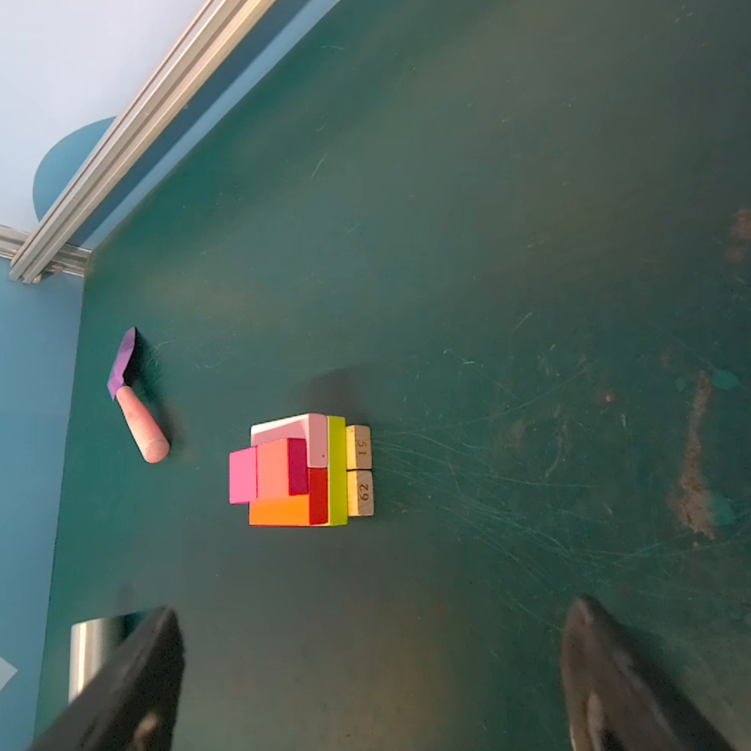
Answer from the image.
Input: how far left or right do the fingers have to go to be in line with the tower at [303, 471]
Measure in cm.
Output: left: 2.9
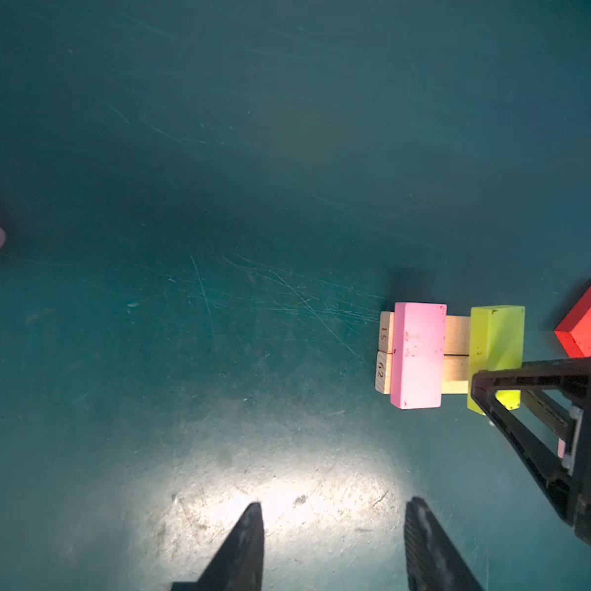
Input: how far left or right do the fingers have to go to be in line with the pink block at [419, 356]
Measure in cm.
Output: right: 5.3
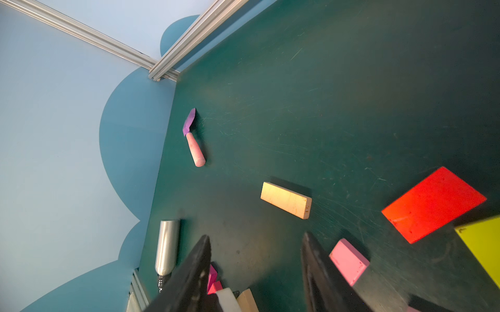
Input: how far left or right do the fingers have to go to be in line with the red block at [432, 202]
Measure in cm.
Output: right: 14.8
